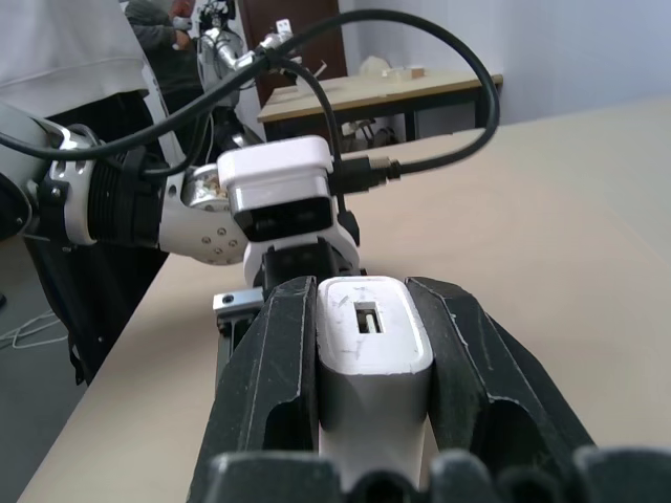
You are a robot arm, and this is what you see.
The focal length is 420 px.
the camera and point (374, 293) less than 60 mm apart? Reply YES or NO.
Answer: NO.
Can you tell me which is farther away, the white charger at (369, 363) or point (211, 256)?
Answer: point (211, 256)
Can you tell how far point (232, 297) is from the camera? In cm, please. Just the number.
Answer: 21.8
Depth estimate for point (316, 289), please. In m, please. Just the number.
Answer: 0.094
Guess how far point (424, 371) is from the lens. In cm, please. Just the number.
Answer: 7.4
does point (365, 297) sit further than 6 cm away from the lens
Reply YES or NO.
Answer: YES.
